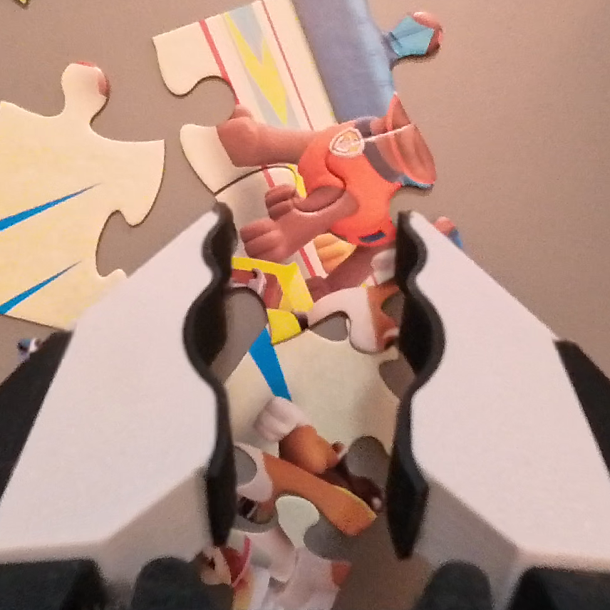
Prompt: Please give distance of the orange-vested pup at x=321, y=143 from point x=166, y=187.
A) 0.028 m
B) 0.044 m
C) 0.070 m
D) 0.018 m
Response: B

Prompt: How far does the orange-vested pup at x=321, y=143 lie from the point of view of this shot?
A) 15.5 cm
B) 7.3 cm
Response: A

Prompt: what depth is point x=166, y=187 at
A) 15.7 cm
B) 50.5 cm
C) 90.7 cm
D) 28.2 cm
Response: A

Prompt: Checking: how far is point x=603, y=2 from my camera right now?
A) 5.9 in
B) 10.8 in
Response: A

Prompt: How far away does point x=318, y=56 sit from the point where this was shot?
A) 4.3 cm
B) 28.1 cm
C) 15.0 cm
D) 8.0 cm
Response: C

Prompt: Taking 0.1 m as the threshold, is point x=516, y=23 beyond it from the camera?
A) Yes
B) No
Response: A

